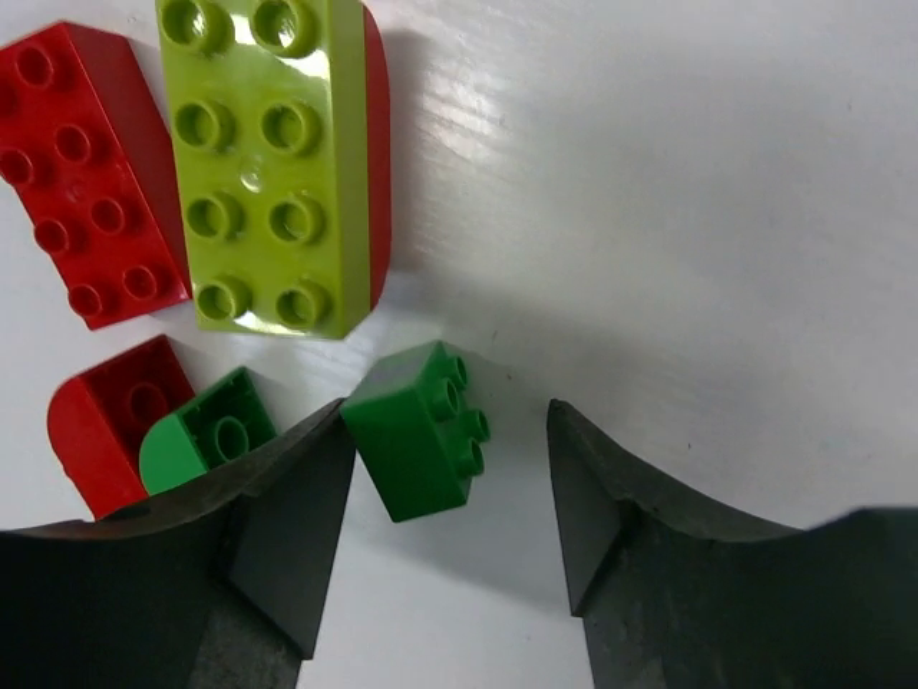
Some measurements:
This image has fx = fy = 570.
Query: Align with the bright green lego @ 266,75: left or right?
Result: left
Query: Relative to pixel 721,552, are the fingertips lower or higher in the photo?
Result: higher
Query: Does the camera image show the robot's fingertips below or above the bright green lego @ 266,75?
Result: below
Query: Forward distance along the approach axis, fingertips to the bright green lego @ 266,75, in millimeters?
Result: 14
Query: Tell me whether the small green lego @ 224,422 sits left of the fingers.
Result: yes
